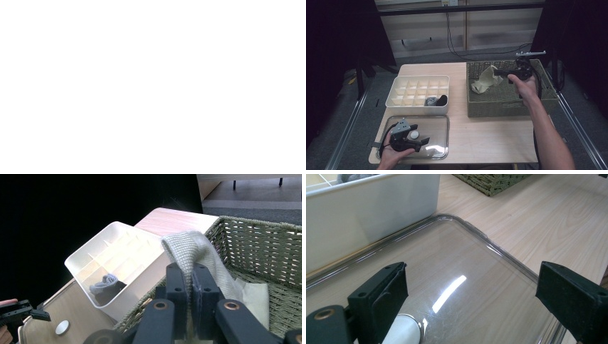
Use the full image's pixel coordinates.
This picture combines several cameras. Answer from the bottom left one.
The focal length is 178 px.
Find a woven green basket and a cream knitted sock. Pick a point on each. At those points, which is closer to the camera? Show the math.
Woven green basket: pixel (298, 245), depth ≈ 23.3 cm
Cream knitted sock: pixel (200, 256), depth ≈ 13.3 cm
Compare the depths: 13.3 < 23.3
Answer: cream knitted sock
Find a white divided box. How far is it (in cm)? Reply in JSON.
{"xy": [114, 260], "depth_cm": 48.5}
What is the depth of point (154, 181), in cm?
153.1
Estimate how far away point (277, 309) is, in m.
0.271
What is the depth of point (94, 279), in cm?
45.5
